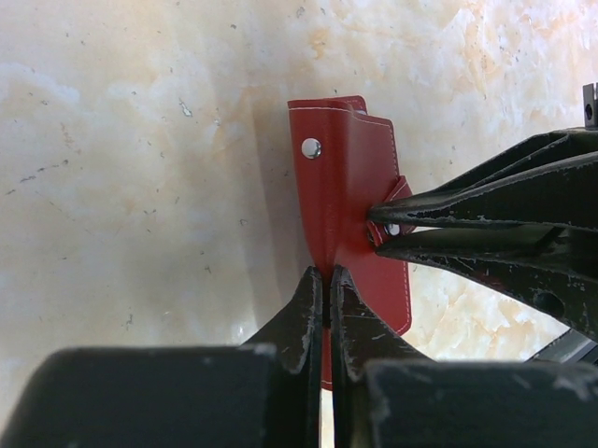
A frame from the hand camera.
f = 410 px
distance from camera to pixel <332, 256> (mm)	142
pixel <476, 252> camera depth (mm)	130
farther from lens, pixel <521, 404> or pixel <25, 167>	pixel <25, 167>
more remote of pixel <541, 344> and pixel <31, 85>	pixel <541, 344>
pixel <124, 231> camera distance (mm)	137
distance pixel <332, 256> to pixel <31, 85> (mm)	106
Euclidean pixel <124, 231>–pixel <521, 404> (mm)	132
